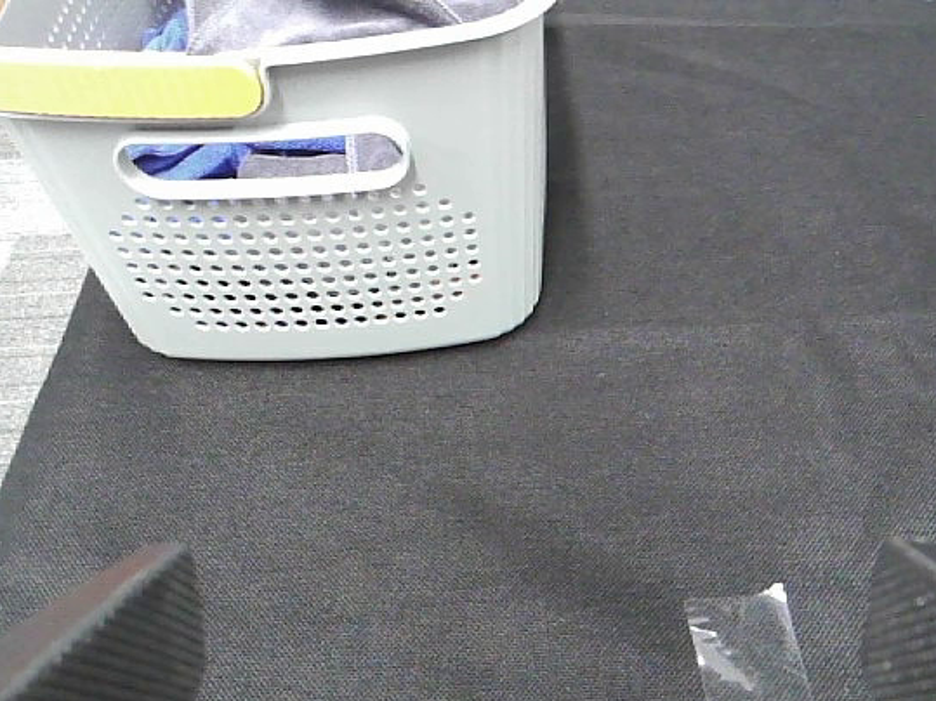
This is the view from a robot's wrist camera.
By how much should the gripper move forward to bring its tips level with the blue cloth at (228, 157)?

40.6 centimetres.

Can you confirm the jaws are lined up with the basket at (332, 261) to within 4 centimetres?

Nope.

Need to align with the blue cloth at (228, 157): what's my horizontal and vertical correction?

16.9 centimetres left; 1.6 centimetres up.

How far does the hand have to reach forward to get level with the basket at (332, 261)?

30.0 centimetres.

